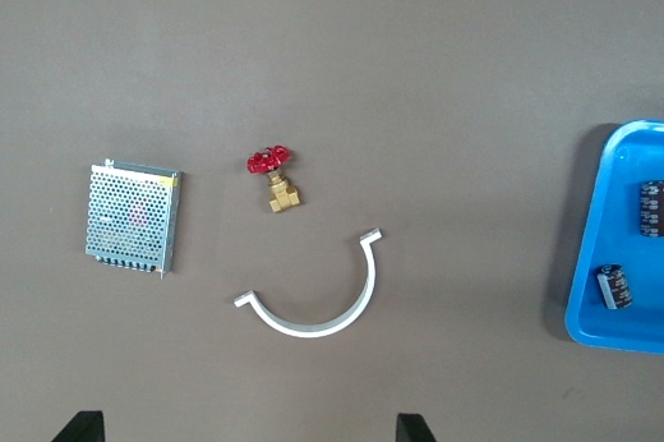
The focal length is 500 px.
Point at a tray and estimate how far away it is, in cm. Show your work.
Pixel: (644, 151)
Opposite edges: (625, 125), (625, 349)
Size in pixels = 349 - 125 = 224 px
Actual size ≈ 26.2 cm
Distance from the camera = focal length × actual size / size in pixels = 500 × 26.2 / 224 = 58.5 cm
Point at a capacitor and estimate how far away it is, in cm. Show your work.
Pixel: (613, 282)
Opposite edges: (607, 264), (621, 308)
Size in pixels = √((621 - 607)² + (308 - 264)²) = 46 px
Actual size ≈ 5.4 cm
Distance from the camera = focal length × actual size / size in pixels = 500 × 5.4 / 46 = 58.7 cm
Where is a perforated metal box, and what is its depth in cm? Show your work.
Pixel: (133, 197)
Opposite edges: (125, 267), (137, 165)
Size in pixels = √((137 - 125)² + (267 - 165)²) = 103 px
Actual size ≈ 12.5 cm
Distance from the camera = focal length × actual size / size in pixels = 500 × 12.5 / 103 = 60.7 cm
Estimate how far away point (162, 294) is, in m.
0.65
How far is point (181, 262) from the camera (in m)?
0.64
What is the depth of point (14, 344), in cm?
67.9
